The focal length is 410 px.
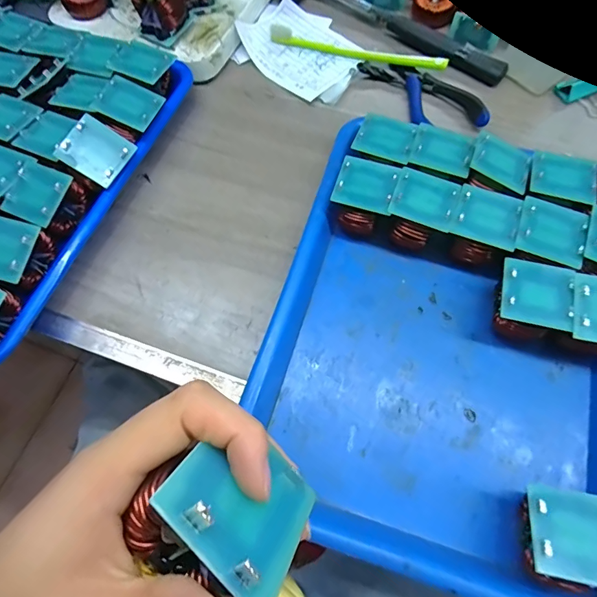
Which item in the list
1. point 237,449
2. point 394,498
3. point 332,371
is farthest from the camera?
point 332,371

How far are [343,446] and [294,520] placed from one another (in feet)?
0.50

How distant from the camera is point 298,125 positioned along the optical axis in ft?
1.34

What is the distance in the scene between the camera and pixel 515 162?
1.058ft

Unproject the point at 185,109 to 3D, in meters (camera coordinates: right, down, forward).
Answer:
(-0.116, -0.194, 0.419)

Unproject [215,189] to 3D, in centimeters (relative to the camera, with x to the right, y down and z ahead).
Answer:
(-7.6, -10.0, 37.3)

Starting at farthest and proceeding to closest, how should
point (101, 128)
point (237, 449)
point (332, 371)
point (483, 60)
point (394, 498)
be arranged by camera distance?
point (483, 60) → point (101, 128) → point (332, 371) → point (394, 498) → point (237, 449)

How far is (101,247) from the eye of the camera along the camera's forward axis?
0.36 m

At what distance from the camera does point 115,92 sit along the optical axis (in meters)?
0.36

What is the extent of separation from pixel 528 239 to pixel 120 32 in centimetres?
44.4

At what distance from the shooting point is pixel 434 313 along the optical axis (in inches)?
12.57

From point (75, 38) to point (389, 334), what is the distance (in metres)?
0.40

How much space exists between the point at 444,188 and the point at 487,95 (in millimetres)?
201

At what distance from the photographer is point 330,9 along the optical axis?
1.542ft

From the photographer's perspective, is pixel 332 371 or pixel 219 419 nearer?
pixel 219 419

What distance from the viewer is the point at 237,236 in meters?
0.35

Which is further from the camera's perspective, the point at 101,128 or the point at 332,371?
the point at 101,128

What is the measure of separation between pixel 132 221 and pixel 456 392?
30.5cm

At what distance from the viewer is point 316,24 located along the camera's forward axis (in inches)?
18.19

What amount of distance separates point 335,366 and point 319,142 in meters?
0.22

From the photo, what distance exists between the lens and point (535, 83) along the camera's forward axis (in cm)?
41.5

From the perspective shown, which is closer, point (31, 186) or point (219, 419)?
point (219, 419)

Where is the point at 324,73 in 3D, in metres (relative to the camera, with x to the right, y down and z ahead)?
(0.027, -0.237, 0.431)
